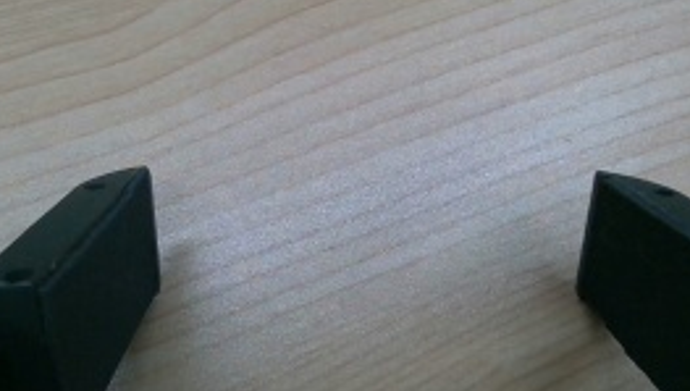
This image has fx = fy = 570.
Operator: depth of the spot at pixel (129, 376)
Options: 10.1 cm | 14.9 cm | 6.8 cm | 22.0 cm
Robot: 10.1 cm
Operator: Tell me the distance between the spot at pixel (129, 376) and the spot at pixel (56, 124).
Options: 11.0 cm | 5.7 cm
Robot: 5.7 cm
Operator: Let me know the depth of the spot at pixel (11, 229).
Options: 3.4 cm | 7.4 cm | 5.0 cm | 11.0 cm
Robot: 11.0 cm
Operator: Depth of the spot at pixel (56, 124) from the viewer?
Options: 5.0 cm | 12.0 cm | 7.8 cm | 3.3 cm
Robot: 12.0 cm
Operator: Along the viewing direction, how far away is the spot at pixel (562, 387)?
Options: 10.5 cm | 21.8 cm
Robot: 10.5 cm
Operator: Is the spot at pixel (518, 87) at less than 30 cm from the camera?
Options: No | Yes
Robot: Yes
